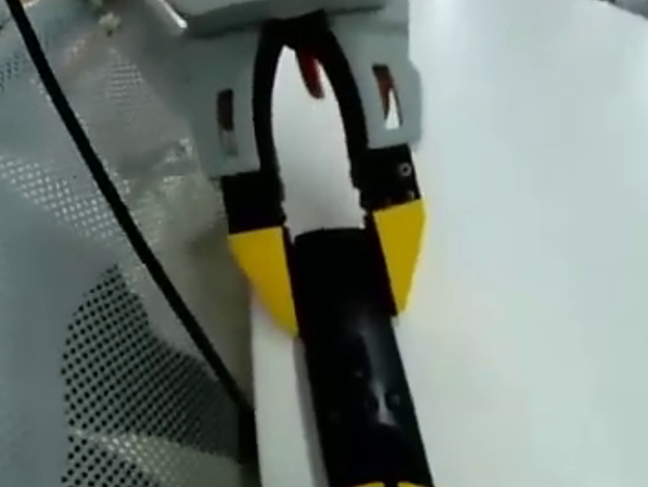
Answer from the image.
Operator: How far is point <409, 86> located from point <92, 253>, in millimetres? No need to be exact.
Robot: 173
Operator: How far is point <288, 30> located from point <315, 15>, in millimetres? No need to be exact.
Robot: 13
Operator: How far is point <356, 138> located from point <319, 10>, in millimetres? No need to be exact.
Robot: 52
